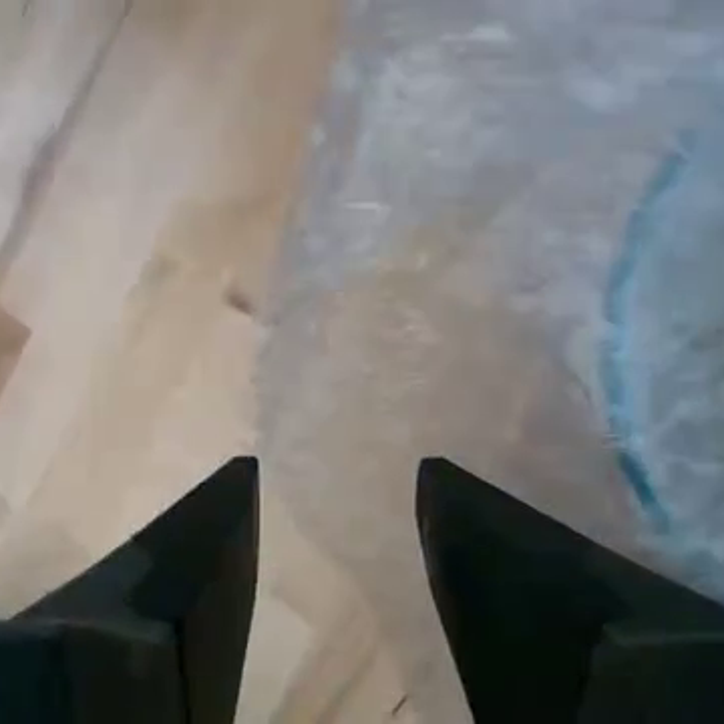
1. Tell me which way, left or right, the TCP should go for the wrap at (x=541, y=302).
right
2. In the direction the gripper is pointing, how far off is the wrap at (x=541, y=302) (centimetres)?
8.6cm
